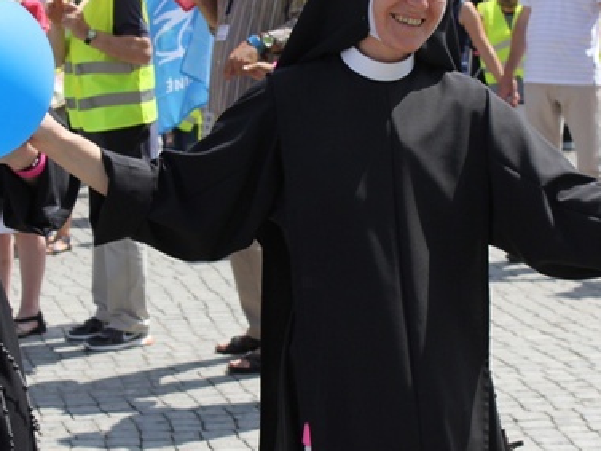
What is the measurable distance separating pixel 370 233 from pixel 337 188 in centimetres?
13

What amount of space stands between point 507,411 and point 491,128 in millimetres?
3208

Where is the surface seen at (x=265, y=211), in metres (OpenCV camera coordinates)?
(-0.08, -0.03, 3.57)

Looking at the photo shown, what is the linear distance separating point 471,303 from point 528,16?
6835mm

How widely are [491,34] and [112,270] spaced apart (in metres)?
7.04

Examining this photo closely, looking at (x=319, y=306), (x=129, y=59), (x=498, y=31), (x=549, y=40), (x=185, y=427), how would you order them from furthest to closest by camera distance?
(x=498, y=31)
(x=549, y=40)
(x=129, y=59)
(x=185, y=427)
(x=319, y=306)

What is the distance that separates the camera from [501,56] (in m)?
14.1

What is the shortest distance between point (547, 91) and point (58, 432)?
4.59 metres

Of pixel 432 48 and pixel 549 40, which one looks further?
pixel 549 40

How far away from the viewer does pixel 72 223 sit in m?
12.3

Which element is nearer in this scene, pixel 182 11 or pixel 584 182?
pixel 584 182

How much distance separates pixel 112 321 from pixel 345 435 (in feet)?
15.5

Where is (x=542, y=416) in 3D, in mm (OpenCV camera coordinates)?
(977, 771, 6531)

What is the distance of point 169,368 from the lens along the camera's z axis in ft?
24.4

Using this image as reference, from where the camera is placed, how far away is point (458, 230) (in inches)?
138

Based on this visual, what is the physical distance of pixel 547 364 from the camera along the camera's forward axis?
746 cm

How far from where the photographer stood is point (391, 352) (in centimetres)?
338

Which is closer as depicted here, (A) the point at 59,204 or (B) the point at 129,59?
(A) the point at 59,204

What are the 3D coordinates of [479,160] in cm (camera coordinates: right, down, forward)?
(40, -15, 358)

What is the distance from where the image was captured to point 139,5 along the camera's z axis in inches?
306

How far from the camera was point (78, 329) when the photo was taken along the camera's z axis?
26.7ft

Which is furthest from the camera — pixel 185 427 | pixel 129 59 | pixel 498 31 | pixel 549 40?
pixel 498 31

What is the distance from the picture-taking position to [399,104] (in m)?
3.54
